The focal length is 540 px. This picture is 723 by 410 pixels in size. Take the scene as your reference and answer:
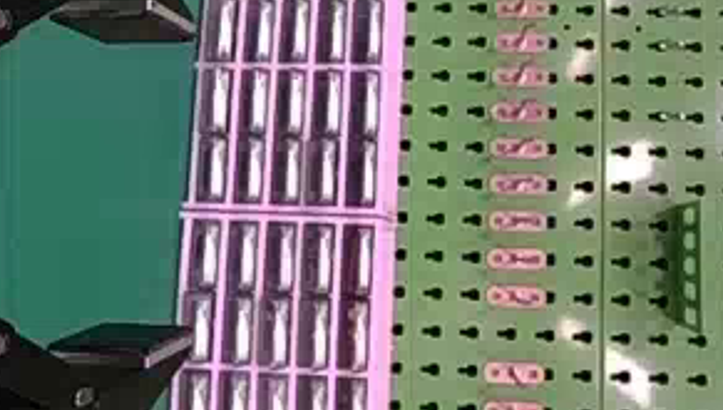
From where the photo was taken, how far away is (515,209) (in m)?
0.71

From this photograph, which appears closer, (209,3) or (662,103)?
(209,3)

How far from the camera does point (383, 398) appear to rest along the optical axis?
66.7cm

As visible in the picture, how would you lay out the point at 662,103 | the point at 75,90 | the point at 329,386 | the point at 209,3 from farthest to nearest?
the point at 662,103, the point at 209,3, the point at 329,386, the point at 75,90

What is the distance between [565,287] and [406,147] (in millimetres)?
292

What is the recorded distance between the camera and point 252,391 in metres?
0.60

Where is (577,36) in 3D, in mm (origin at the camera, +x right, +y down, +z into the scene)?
(303, -237, 712)

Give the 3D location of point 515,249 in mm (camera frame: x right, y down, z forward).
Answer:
(209, 61, 708)

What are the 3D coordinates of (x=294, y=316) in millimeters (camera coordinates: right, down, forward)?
(-69, 120, 594)

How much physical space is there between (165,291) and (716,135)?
0.72 m

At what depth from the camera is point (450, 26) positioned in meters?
0.74

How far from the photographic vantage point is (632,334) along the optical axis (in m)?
0.67

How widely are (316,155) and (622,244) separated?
16.51 inches

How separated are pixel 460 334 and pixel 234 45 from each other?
471 millimetres

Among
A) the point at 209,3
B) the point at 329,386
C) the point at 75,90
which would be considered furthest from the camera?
the point at 209,3

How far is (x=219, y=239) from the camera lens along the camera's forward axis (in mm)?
616

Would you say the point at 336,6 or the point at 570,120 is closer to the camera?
the point at 336,6

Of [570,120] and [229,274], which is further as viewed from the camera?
[570,120]

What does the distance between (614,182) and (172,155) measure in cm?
55.1

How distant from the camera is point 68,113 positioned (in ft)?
1.48

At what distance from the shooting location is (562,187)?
2.307 feet

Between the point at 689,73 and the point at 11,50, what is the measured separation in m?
0.75

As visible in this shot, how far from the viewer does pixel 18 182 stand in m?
0.41
